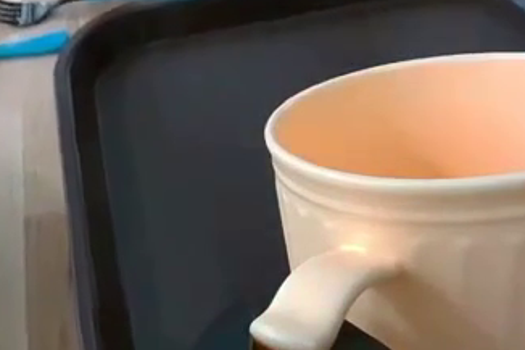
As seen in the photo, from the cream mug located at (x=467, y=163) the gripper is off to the left.
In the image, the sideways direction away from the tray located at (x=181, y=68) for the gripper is right.
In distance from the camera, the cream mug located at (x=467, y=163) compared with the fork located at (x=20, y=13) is closer.
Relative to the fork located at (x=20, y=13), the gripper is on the right.
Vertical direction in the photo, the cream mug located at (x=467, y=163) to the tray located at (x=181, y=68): up.
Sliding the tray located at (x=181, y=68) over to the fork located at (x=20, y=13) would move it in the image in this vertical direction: up.
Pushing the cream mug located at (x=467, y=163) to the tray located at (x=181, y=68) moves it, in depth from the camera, farther
